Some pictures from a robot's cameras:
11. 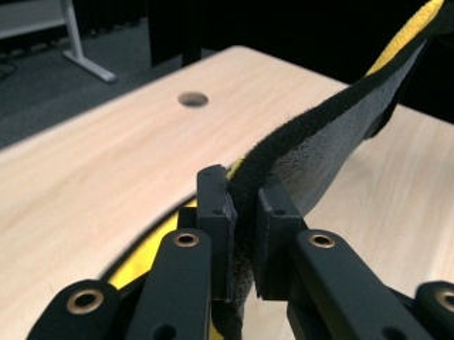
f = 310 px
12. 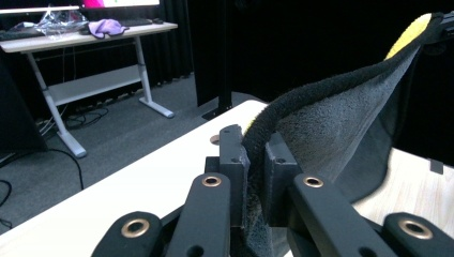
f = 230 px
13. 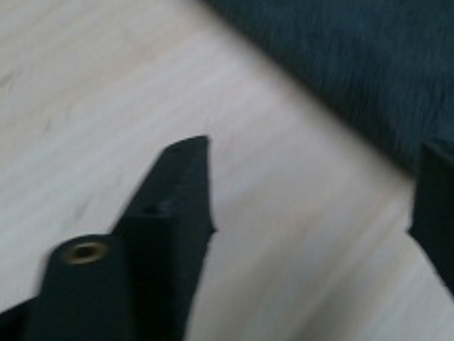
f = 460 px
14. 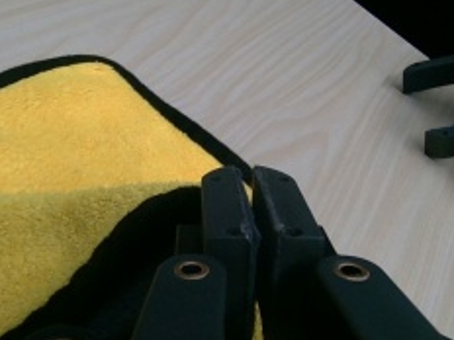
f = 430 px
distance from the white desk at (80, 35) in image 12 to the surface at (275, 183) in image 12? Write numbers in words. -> One hundred eighty-seven centimetres
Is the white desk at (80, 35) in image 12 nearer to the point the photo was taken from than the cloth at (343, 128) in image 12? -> No
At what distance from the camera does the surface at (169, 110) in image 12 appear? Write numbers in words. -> Two hundred twenty-nine centimetres
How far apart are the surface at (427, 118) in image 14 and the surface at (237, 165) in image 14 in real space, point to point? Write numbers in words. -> Twenty centimetres
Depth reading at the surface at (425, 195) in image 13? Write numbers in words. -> Nine centimetres
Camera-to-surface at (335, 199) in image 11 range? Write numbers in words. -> Thirty-seven centimetres
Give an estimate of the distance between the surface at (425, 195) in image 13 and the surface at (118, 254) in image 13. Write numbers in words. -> Six centimetres
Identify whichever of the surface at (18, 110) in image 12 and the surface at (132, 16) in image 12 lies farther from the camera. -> The surface at (132, 16) in image 12
